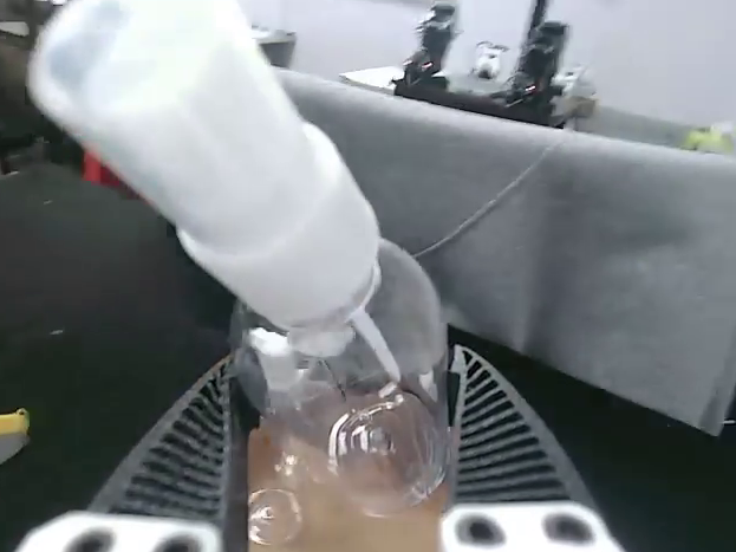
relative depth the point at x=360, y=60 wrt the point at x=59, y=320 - 159.0 cm
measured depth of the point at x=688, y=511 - 35.7 cm
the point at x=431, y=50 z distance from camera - 125.4 cm
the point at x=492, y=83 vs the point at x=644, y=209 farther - the point at x=492, y=83
